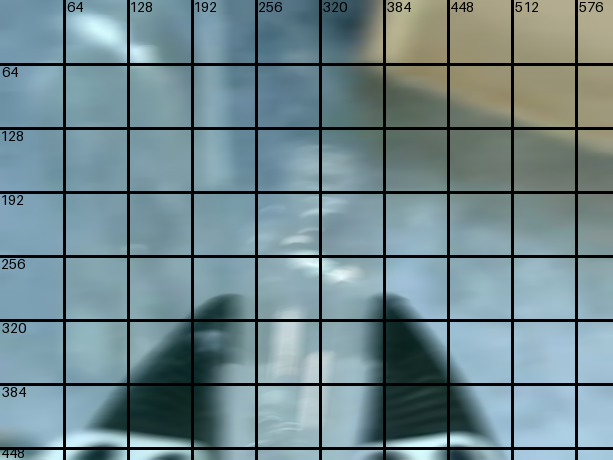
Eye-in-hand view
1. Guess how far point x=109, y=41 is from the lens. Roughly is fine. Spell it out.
One hundred eighteen millimetres
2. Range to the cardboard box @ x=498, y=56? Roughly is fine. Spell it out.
One hundred fourteen millimetres
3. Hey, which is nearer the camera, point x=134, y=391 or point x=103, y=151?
Point x=134, y=391
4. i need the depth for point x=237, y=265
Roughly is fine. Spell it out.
One hundred thirty-eight millimetres
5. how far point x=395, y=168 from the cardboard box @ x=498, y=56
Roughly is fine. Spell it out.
Thirty-nine millimetres
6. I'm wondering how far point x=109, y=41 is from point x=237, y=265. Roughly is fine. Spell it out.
Seventy-three millimetres
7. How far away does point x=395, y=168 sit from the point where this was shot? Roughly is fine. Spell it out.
One hundred twenty-eight millimetres
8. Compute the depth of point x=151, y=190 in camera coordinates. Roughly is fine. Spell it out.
One hundred thirty-three millimetres
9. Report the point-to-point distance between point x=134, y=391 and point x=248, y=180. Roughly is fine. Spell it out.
Sixty-eight millimetres
